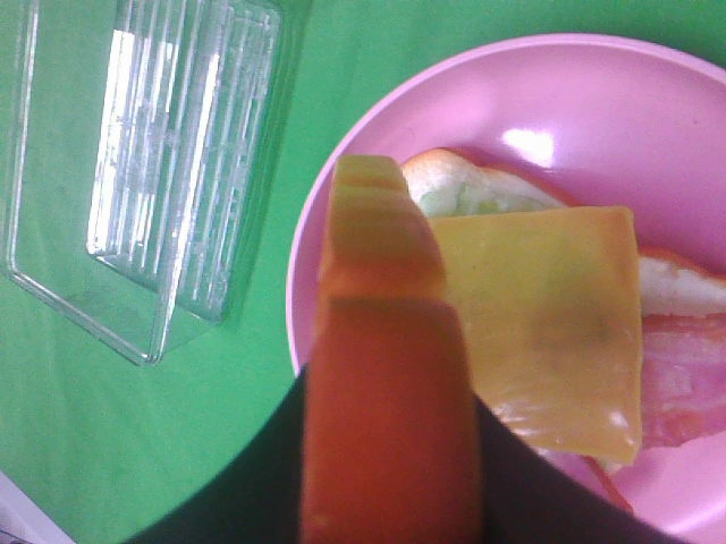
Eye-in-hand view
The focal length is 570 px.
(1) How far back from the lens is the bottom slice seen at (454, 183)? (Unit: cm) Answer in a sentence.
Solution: The bottom slice seen at (454, 183) appears at a camera distance of 22 centimetres.
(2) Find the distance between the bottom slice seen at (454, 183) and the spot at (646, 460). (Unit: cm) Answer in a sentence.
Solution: A string stretched from the bottom slice seen at (454, 183) to the spot at (646, 460) would measure 13 centimetres.
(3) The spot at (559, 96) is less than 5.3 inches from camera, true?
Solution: Nope
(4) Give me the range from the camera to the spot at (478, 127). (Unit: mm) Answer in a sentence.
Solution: The spot at (478, 127) lies at roughly 220 millimetres from the camera.
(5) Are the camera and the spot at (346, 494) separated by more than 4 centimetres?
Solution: Yep
